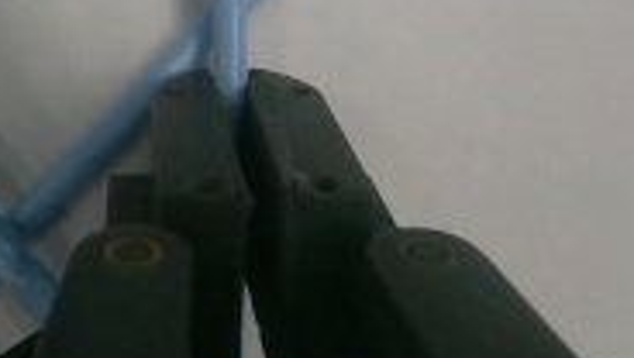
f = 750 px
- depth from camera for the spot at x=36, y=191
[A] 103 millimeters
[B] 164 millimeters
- [A] 103 millimeters
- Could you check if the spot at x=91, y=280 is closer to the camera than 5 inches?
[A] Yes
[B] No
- [A] Yes
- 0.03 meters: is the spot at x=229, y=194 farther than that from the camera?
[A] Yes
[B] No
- [A] Yes
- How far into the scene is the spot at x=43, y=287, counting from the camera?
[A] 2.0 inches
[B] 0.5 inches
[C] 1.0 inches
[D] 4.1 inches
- [D] 4.1 inches
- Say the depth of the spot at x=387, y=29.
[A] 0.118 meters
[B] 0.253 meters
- [A] 0.118 meters
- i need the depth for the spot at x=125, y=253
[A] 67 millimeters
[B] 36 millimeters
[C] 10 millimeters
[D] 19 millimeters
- [A] 67 millimeters
